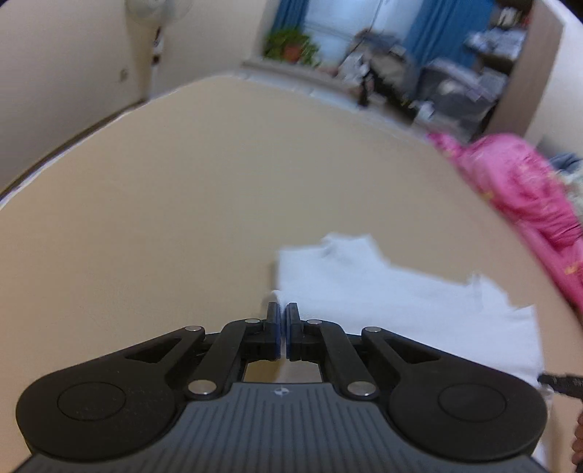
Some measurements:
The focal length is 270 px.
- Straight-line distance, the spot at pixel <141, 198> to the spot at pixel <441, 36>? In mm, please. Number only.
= 2771
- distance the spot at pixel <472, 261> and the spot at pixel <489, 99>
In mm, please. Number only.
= 1940
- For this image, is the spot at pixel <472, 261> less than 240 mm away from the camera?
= Nope.
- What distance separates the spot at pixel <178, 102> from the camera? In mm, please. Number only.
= 665
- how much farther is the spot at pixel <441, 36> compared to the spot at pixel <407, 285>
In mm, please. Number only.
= 1302
